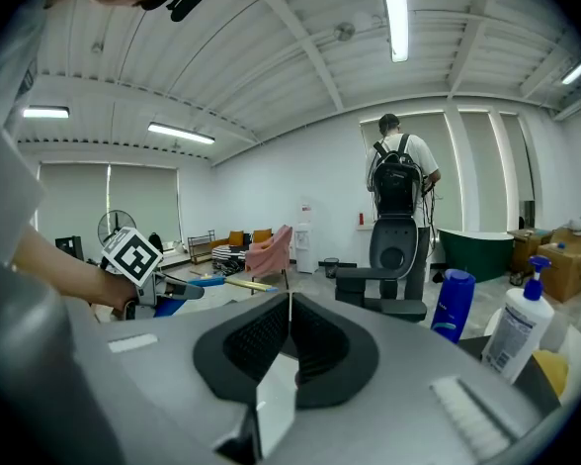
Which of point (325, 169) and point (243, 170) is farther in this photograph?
point (243, 170)

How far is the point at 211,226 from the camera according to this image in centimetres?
393.9

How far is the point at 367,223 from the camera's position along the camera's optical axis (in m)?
2.22

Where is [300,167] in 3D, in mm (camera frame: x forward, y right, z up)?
(2620, 192, 1203)

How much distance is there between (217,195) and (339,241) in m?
3.39

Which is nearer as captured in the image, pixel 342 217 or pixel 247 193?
pixel 342 217

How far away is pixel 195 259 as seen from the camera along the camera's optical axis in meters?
3.23

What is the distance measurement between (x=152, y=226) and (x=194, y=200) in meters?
1.22

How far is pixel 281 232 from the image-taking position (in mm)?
2399

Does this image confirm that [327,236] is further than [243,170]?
No

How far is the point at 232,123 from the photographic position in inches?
88.19

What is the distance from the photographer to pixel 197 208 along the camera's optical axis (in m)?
3.57

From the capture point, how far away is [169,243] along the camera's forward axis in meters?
3.12

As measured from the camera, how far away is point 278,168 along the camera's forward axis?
285.0cm

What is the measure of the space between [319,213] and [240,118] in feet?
7.29

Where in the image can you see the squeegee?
[214,283]

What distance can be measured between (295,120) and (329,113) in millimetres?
637

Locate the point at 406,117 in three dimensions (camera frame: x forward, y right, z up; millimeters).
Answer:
(1654, 1908, 1846)
